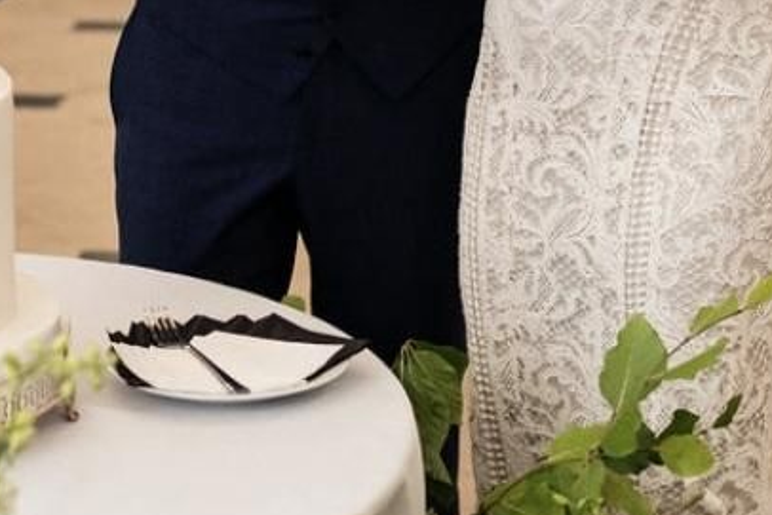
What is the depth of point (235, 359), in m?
2.100
